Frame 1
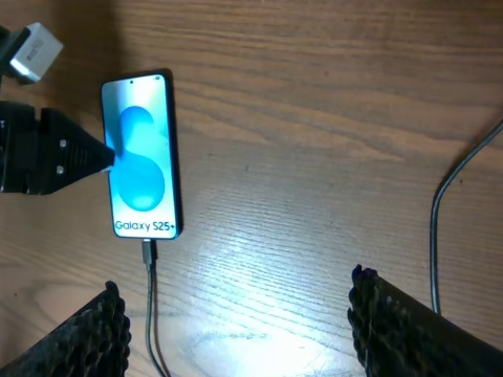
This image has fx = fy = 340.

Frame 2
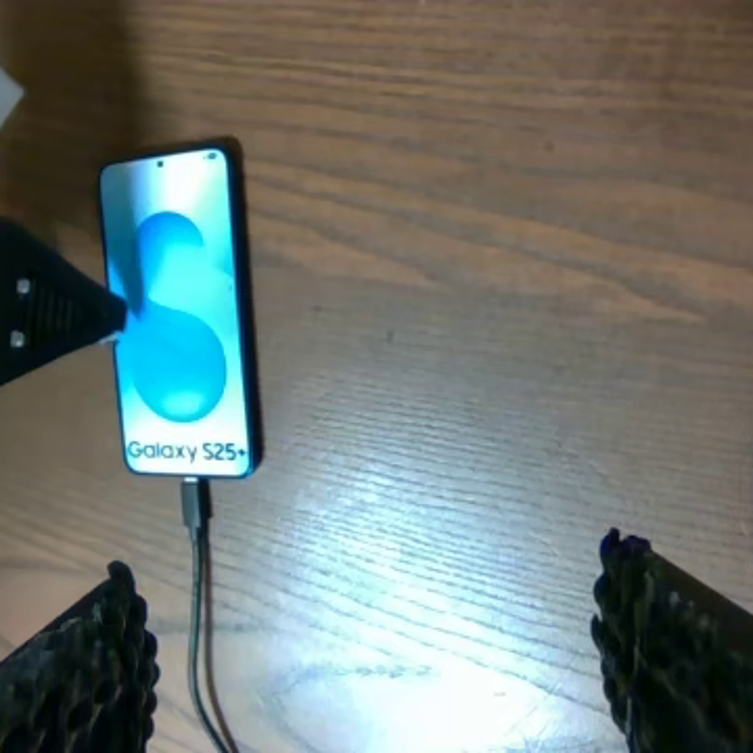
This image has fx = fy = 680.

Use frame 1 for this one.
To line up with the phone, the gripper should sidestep left.
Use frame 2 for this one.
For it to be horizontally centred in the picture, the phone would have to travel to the right.
